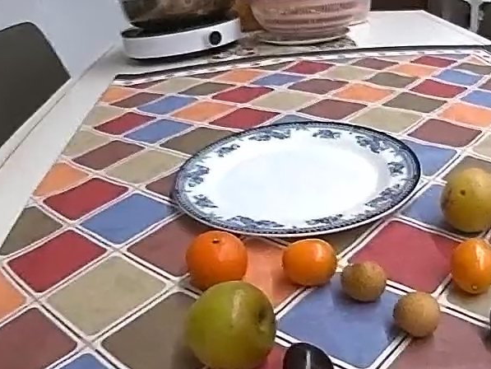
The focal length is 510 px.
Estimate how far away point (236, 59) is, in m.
0.885
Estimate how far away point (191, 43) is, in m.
0.896
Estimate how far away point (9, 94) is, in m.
0.923
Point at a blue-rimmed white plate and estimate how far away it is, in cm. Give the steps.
Location: (282, 179)
Edges: (174, 187), (420, 170)
Apparent size = √((420 − 174)² + (187 − 170)²) = 247 px
True size ≈ 21.5 cm
Depth = focal length × true size ÷ apparent size = 510 × 21.5 ÷ 247 = 44.4 cm
